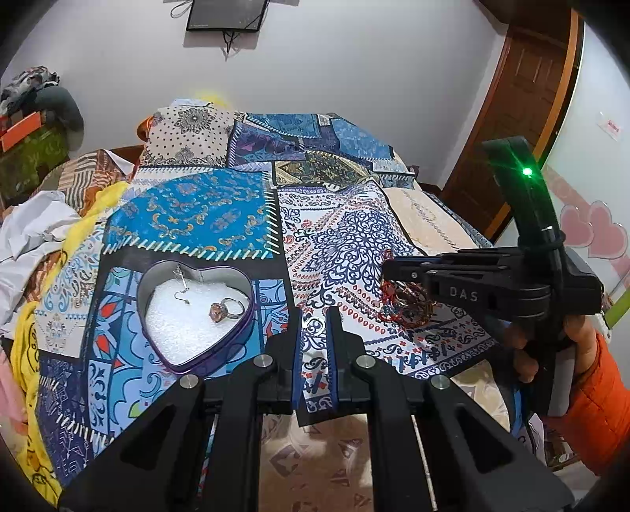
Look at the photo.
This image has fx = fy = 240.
3D distance between the surface at column 269, row 128 and the surface at column 166, row 249: 0.57 m.
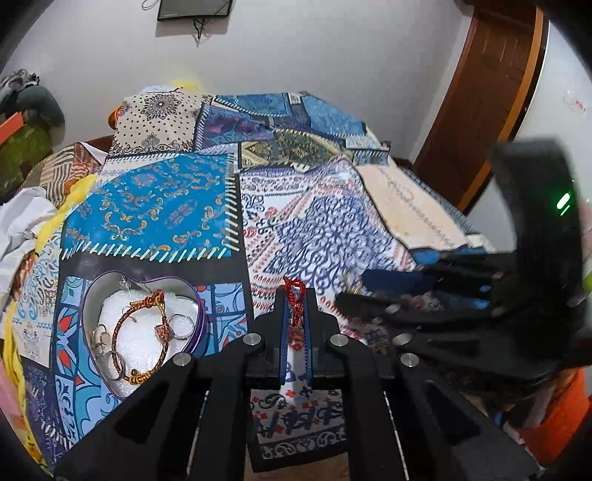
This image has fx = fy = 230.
3D distance between the surface at column 250, row 93 and the surface at column 256, row 246: 1.35 m.
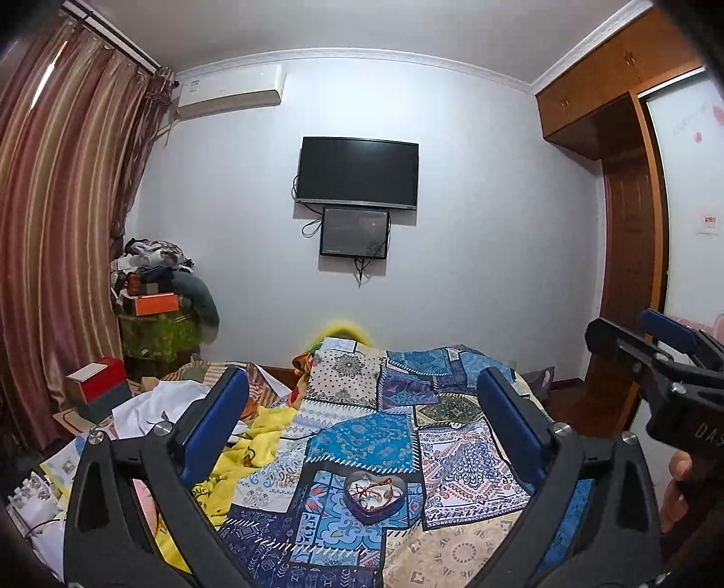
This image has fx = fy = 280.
3D distance between the surface at column 399, row 242 and the surface at column 390, row 413: 1.19 m.
